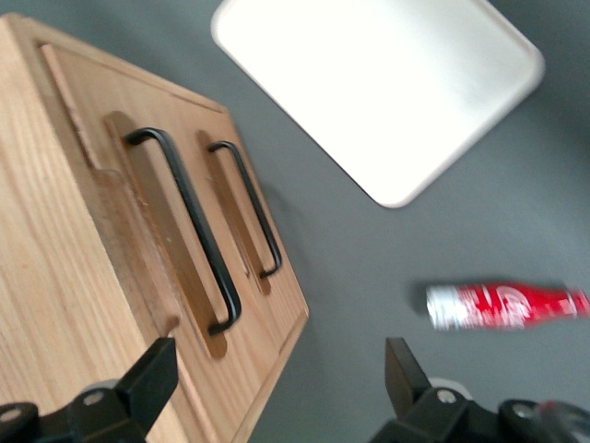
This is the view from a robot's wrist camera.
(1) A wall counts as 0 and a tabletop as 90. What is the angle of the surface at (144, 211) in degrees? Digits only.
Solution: 9
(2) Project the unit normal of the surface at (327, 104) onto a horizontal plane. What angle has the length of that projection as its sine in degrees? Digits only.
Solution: 1
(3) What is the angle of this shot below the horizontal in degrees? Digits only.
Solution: 74
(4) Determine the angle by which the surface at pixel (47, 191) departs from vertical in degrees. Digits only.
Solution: 88
